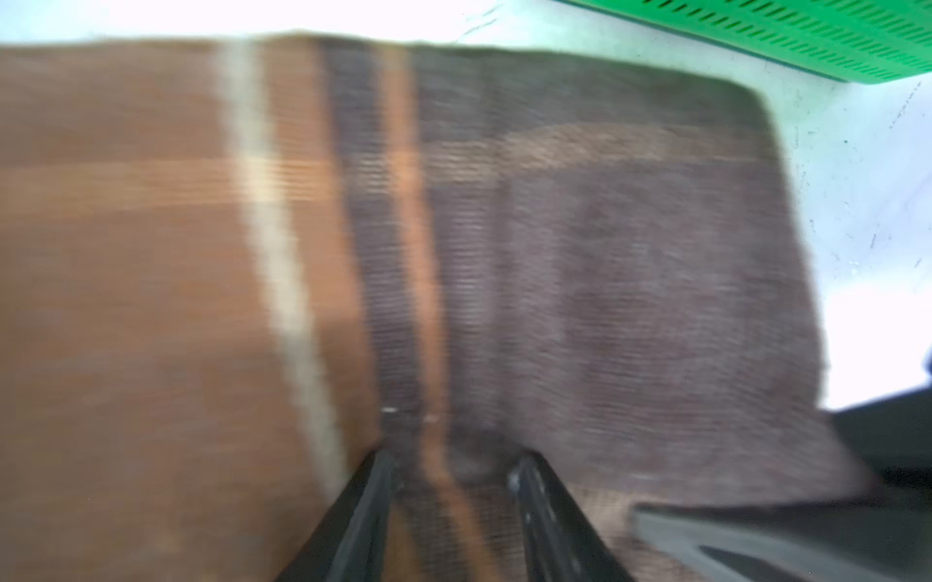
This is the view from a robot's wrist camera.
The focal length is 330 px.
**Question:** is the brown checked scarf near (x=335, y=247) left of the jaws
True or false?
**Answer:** true

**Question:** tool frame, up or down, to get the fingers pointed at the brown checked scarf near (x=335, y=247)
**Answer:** up

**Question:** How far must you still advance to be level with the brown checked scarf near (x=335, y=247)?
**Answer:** about 26 mm

